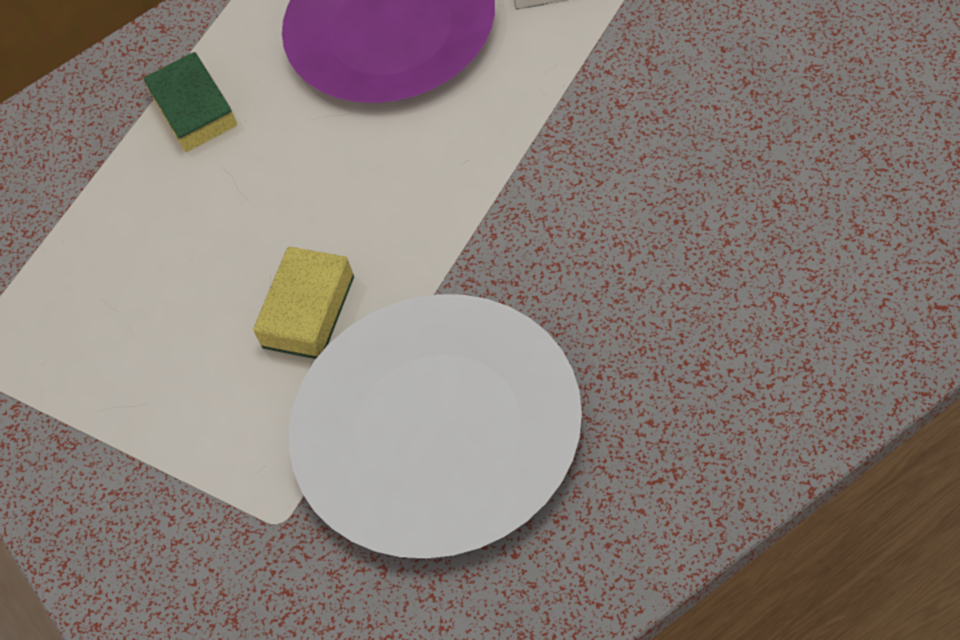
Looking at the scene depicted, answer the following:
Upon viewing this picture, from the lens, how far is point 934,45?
166.8 cm

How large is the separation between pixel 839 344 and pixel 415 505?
1.345 ft

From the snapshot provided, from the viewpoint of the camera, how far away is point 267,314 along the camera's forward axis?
61.90 inches

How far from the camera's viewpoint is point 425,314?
156.9 centimetres

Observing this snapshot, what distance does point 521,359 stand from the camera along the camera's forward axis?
1.53m

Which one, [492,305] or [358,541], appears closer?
[358,541]

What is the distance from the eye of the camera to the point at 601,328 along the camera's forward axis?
1554mm

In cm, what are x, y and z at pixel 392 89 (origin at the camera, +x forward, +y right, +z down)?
(172.1, -9.0, -23.8)

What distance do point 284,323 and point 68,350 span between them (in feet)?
0.75

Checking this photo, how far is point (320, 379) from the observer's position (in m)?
1.55

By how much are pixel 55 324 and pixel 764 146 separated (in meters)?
0.72

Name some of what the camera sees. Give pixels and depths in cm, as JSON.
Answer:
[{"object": "plate", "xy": [434, 426], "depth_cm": 151.9}]

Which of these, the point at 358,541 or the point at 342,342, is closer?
the point at 358,541

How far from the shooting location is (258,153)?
1.72 meters

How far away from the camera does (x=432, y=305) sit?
157.1cm

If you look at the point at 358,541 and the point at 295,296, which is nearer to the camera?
the point at 358,541

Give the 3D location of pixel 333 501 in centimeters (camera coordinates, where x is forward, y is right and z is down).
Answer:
(148.1, -13.0, 16.2)

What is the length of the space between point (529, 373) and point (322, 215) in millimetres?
291
